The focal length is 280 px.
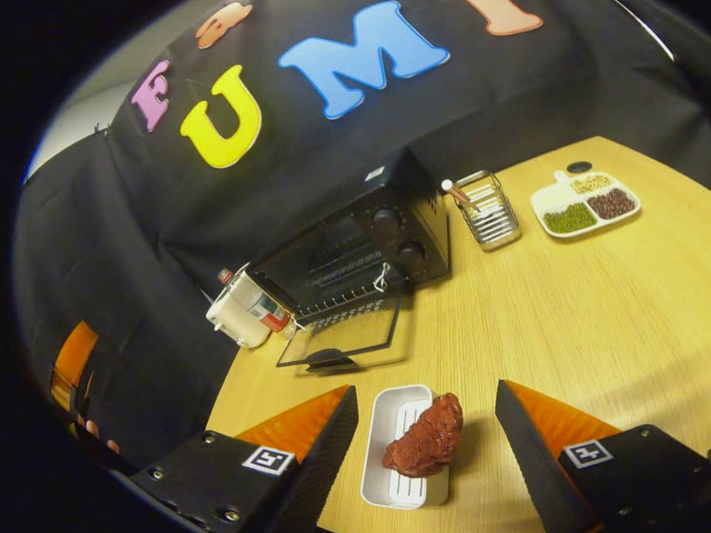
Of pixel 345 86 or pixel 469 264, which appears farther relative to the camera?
pixel 345 86

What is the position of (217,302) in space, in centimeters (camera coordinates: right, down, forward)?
(-39.9, 10.9, 71.0)

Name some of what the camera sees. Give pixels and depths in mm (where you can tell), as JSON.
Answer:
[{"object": "small white tray", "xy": [392, 475], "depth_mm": 197}, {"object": "oven", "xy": [358, 242], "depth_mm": 553}, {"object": "wire basket", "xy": [489, 210]}, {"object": "divided snack plate", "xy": [585, 205], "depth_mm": 284}]

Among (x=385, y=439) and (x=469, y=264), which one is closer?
(x=385, y=439)

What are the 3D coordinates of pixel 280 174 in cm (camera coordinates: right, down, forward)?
(-22.0, -28.6, 71.5)

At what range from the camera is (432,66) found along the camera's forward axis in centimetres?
42.4

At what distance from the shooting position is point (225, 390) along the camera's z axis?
67.0 centimetres

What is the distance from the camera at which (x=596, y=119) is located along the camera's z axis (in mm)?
357

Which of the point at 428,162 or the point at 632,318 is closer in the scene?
the point at 632,318

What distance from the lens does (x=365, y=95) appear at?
0.518m

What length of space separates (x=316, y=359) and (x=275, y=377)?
215 millimetres

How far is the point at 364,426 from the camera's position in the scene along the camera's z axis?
0.287 meters

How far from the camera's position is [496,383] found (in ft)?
0.723

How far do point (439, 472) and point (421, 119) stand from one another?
668 millimetres

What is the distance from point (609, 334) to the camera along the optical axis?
16.4 centimetres

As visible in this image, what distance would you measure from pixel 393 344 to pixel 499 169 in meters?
0.501

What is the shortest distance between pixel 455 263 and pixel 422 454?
33.5 cm

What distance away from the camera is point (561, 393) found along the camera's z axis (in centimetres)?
16.4
